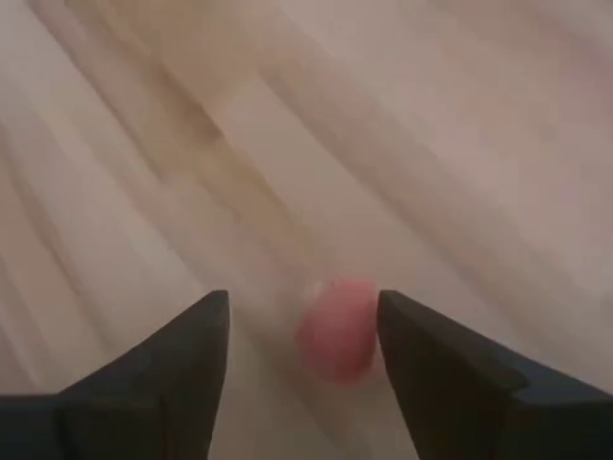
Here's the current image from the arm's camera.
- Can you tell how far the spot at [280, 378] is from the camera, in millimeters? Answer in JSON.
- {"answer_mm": 115}
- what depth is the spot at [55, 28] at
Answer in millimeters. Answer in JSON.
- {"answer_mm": 153}
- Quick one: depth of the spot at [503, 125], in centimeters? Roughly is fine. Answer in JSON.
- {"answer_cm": 14}
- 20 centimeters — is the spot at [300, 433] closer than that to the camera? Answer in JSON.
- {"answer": true}
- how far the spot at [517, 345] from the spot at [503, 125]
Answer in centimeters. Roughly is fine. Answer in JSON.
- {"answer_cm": 7}
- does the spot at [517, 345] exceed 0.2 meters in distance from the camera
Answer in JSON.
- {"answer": false}
